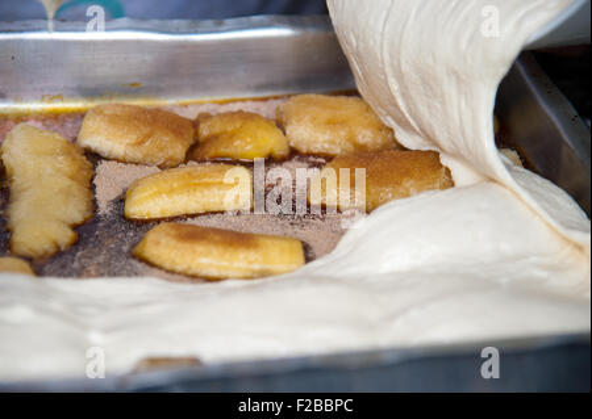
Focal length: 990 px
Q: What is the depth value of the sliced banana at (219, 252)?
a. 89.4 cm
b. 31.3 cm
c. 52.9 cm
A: c.
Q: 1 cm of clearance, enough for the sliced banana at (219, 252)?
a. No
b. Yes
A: a.
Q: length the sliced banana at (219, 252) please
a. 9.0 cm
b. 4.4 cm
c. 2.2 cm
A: a.
